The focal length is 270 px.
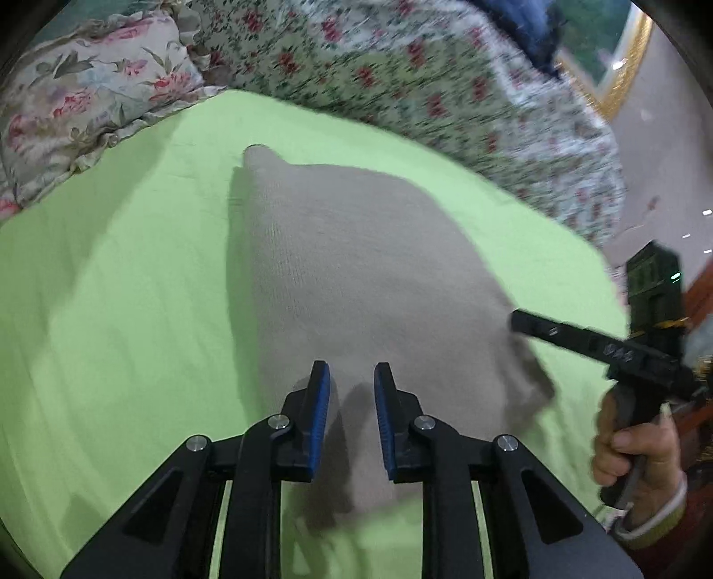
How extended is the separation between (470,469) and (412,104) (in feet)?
1.77

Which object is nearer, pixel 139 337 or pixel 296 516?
pixel 296 516

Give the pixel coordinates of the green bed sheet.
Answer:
[112,312]

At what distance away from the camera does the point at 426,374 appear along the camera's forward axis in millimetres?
150

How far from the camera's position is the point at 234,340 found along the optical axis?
16.1cm

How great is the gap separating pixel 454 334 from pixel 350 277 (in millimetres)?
78

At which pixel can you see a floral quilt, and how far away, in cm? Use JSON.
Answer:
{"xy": [401, 80], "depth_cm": 36.8}

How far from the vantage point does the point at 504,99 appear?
369 millimetres

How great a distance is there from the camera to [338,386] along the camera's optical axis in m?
0.13

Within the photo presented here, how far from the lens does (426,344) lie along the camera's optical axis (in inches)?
6.26

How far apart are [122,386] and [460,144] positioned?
24.68 inches

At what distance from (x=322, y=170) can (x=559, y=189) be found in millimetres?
695

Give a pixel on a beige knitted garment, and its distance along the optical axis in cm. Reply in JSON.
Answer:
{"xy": [357, 276], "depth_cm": 16.5}

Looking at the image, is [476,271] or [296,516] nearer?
[296,516]

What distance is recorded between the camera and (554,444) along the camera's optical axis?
197 millimetres

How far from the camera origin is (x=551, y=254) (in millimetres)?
474

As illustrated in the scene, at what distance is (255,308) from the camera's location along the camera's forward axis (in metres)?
0.14

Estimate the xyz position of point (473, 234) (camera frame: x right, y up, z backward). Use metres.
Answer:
(0.184, 0.097, -0.374)

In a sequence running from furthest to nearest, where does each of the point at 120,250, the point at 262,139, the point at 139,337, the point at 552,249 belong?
the point at 552,249 → the point at 262,139 → the point at 120,250 → the point at 139,337

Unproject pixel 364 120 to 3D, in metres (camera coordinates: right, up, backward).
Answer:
(0.027, 0.334, -0.436)
